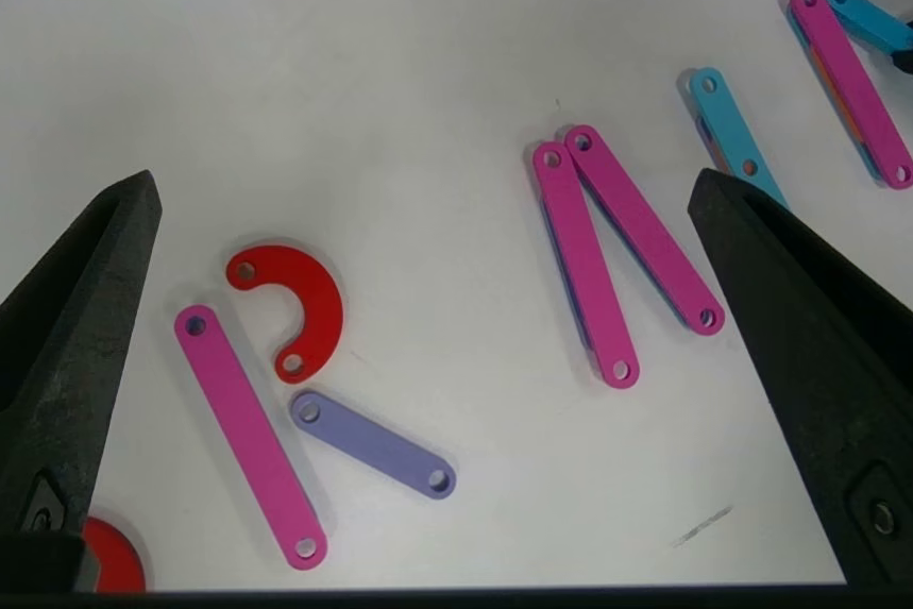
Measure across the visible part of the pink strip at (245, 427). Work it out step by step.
Physical size ~ 13.1 cm
Edges: (186, 308), (315, 566)
Size in pixels = sqrt((315 - 186)**2 + (566 - 308)**2) = 288 px
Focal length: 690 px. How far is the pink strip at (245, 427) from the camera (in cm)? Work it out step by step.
Distance from the camera = focal length * physical size / size in pixels = 690 * 13.1 / 288 = 31.4 cm
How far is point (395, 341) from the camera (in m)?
0.340
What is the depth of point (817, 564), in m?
0.357
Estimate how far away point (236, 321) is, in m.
0.330
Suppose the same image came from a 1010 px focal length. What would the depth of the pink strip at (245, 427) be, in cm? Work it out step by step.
Distance from the camera = focal length * physical size / size in pixels = 1010 * 13.1 / 288 = 45.9 cm
